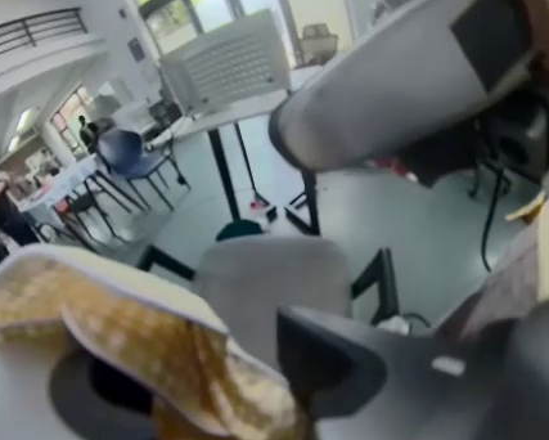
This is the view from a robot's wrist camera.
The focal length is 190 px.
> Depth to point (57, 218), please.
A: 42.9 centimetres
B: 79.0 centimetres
B
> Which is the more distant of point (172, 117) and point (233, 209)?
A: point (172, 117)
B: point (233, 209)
A
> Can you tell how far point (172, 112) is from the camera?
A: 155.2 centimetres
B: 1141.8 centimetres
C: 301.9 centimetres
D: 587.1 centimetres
C
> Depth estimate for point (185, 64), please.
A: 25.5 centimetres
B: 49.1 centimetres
B
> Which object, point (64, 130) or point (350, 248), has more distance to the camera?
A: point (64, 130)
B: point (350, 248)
A
